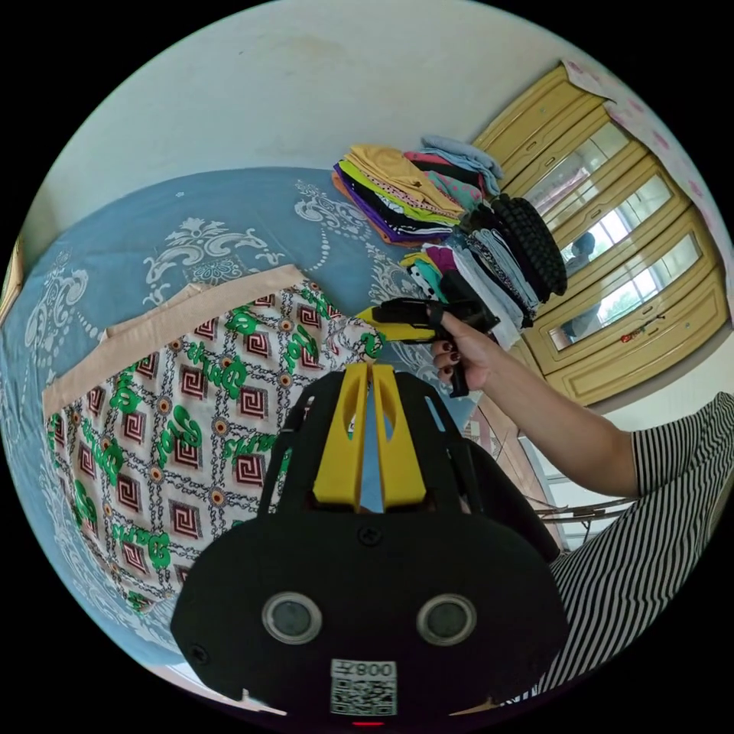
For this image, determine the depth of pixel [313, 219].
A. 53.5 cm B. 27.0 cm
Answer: A
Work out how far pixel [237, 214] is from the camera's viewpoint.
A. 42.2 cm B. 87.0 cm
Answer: A
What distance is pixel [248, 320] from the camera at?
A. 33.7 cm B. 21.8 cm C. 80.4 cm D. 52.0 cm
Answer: A
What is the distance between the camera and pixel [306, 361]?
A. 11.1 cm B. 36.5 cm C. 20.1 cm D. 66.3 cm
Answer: B
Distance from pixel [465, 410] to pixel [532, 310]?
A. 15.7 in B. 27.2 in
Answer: B
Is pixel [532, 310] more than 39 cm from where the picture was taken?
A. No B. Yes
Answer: B
